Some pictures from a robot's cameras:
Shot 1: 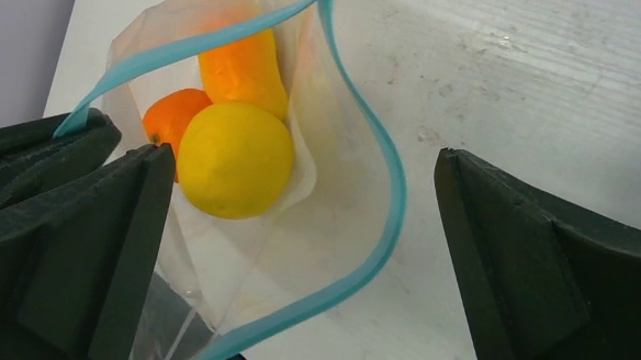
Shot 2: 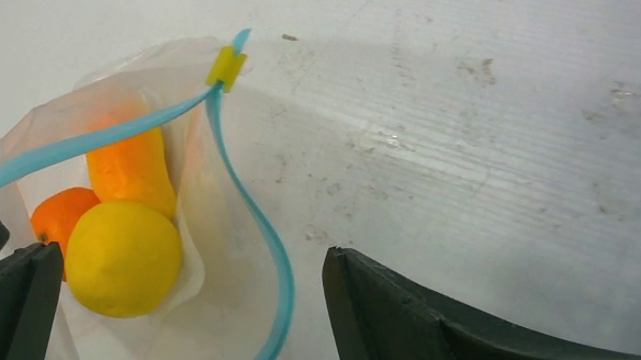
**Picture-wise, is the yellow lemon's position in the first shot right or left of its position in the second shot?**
Right

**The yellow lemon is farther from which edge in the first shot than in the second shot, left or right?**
Left

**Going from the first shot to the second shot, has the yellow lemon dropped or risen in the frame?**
Dropped

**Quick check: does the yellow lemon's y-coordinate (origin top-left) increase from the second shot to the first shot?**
No

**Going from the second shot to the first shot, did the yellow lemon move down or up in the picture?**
Up

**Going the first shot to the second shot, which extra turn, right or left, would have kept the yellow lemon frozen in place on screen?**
Left

